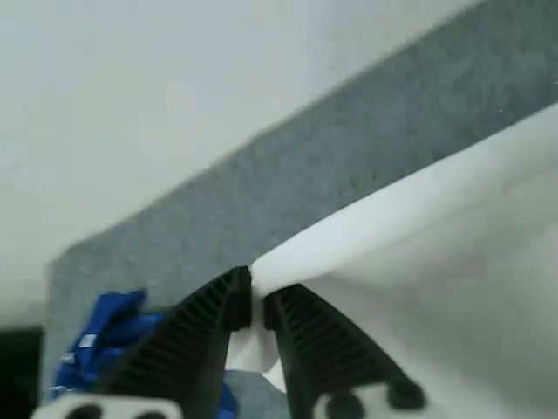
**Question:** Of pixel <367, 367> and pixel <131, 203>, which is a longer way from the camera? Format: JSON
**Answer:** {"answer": "pixel <131, 203>"}

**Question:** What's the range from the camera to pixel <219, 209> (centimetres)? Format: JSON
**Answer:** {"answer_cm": 42.6}

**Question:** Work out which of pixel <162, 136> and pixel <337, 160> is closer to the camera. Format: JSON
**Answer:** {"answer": "pixel <337, 160>"}

